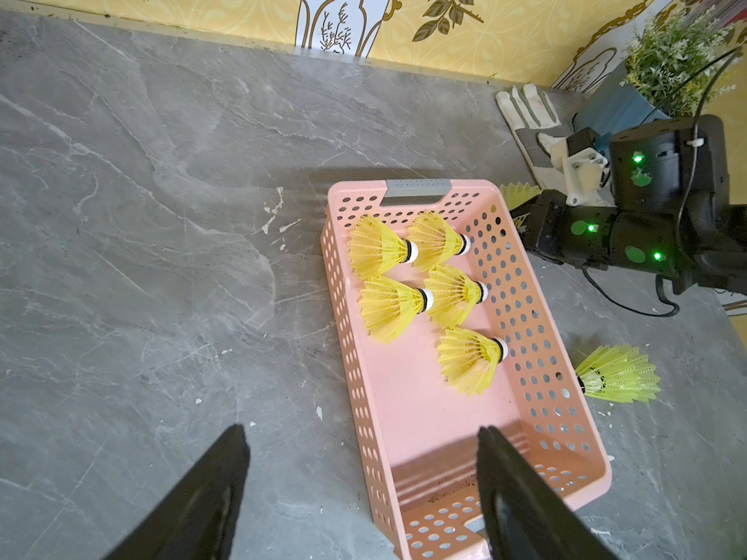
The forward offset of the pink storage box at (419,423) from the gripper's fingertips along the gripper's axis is 16.8 centimetres.
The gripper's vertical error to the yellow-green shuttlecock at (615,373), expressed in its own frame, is 20.0 centimetres down.
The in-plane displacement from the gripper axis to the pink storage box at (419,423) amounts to 6.4 centimetres to the right and 20.8 centimetres down.
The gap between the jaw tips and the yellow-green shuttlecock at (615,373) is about 42.3 centimetres.
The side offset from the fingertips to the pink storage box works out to 6.4 centimetres to the right.
